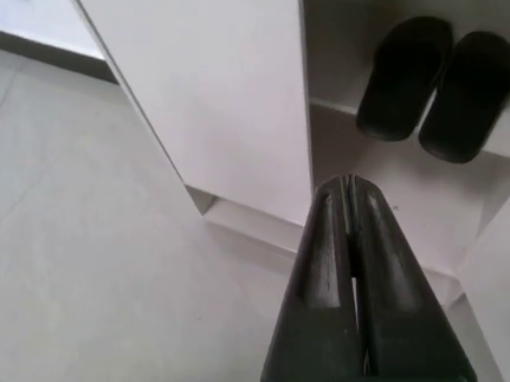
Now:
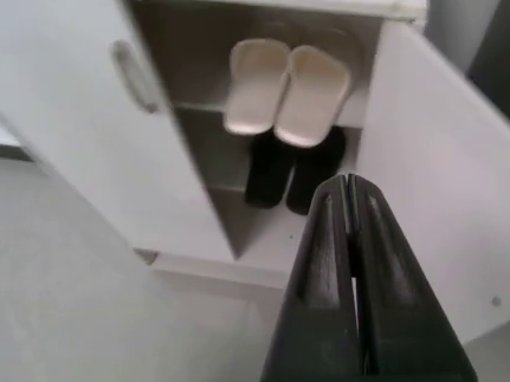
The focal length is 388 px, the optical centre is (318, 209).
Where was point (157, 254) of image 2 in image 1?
[215, 201]
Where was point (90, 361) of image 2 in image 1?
[112, 312]
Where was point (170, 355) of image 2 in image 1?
[207, 327]
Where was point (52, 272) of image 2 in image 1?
[93, 201]
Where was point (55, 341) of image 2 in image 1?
[78, 280]
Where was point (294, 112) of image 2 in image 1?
out of view
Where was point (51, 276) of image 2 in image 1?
[91, 205]
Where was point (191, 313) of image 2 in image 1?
[240, 280]
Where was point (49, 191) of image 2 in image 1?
[109, 112]
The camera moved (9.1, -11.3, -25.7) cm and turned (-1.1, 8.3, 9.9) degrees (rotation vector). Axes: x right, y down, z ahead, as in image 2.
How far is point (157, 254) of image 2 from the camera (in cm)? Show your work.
Same point in image 1: (215, 201)
Lens distortion: small
With the camera's turn undone = (215, 201) rotated by (1.1, -8.3, -9.9) degrees = (152, 217)
Parallax in y = 217 − 254 = -37 px
Pixels from centre = 217 − 209 = 8 px
Depth = (focal length × move down − pixels from centre × move ahead) ÷ parallax = (388 × (-11.3) − 8 × (-25.7)) ÷ (-37) = (-4384.4 − (-205.6)) ÷ (-37) = -4178.8 ÷ (-37) = 112.9 cm
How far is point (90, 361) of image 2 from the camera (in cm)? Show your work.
Same point in image 1: (112, 312)
Lens distortion: small
With the camera's turn undone = (112, 312) rotated by (1.1, -8.3, -9.9) degrees = (58, 355)
Parallax in x = 58 − 90 = -32 px
Pixels from centre = 58 − 318 = -260 px
Depth = (focal length × move right − pixels from centre × move ahead) ÷ parallax = (388 × 9.1 − (-260) × (-25.7)) ÷ (-32) = (3530.8 − 6682) ÷ (-32) = -3151.2 ÷ (-32) = 98.5 cm
